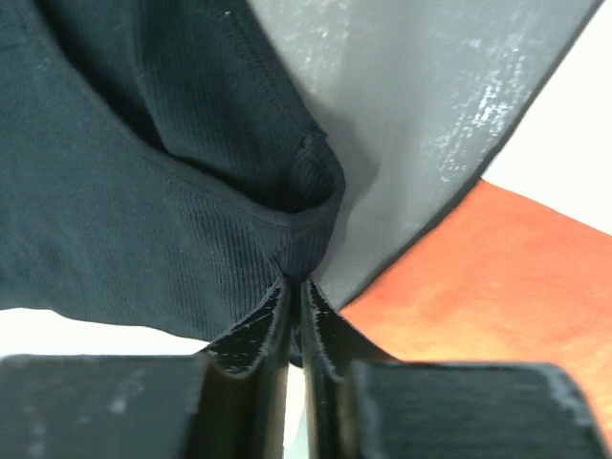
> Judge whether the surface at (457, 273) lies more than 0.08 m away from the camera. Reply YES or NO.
YES.
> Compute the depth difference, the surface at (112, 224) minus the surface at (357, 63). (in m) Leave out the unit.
0.046
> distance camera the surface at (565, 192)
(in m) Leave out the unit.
0.110
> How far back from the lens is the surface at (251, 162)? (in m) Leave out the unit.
0.124
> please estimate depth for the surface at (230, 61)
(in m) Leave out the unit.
0.111
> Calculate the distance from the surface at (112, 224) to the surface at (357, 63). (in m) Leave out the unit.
0.113
